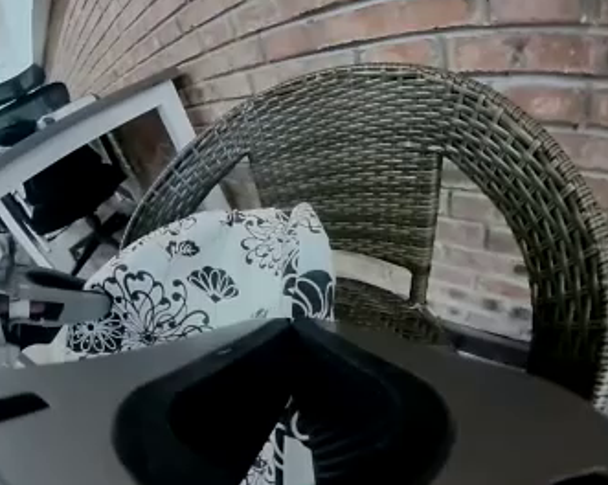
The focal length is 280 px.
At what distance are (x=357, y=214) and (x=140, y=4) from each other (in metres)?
0.802

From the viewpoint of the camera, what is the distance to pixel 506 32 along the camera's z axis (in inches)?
8.60

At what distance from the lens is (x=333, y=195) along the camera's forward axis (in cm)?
39.4

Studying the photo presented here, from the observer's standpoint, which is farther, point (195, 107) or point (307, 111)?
point (195, 107)

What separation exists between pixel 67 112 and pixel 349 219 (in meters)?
1.033

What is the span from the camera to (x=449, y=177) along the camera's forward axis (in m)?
0.403

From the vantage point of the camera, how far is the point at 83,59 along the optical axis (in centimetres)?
100.6

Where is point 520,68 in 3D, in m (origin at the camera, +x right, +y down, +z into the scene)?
(0.259, -0.189, 0.238)

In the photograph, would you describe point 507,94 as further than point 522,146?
Yes

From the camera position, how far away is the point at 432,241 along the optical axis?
34.3 cm

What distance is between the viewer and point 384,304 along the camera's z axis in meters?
0.421

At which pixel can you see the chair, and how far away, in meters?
(449,151), 0.257 meters

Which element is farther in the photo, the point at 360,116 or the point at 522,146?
the point at 360,116

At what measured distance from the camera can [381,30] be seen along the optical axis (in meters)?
0.298

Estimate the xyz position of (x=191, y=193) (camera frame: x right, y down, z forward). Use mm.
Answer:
(-179, -74, 421)

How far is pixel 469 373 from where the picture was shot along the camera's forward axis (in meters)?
0.073

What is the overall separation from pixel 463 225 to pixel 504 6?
0.336 m

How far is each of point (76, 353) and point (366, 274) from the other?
592 mm
